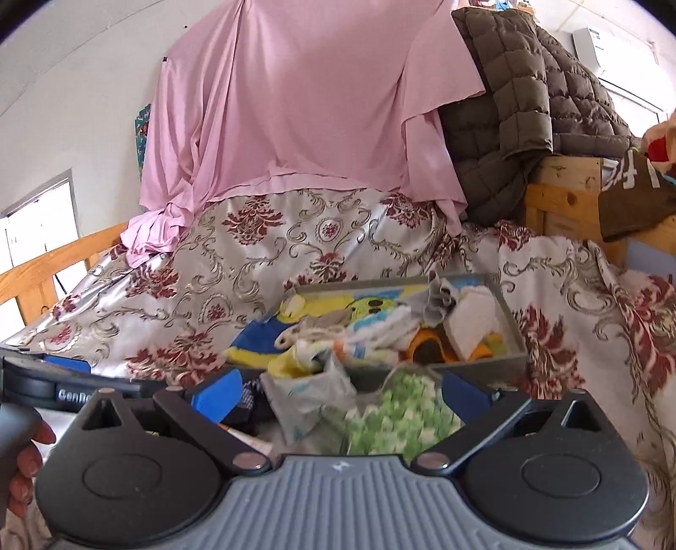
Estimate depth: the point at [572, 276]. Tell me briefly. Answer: The camera depth at the point at [572, 276] is 0.342 m.
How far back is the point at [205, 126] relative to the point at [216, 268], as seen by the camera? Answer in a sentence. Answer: Relative to the camera, the point at [205, 126] is deeper than the point at [216, 268] by 0.342 m.
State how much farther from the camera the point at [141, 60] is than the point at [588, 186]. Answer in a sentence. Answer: Seen from the camera, the point at [141, 60] lies further off than the point at [588, 186] by about 0.460 m.
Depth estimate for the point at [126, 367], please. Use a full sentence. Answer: The camera's distance to the point at [126, 367] comes out to 0.329 m.
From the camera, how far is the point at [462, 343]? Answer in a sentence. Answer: From where the picture was taken, the point at [462, 343] is about 0.311 m away.
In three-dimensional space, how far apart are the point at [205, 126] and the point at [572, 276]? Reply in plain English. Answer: Straight-line distance, the point at [205, 126] to the point at [572, 276]: 1.180 m.
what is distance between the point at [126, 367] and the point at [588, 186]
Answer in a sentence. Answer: The distance separating the point at [126, 367] and the point at [588, 186] is roughly 0.818 m.
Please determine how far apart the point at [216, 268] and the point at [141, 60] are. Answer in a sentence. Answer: Measured in 3D, the distance from the point at [216, 268] to the point at [141, 60] is 1.225 m.
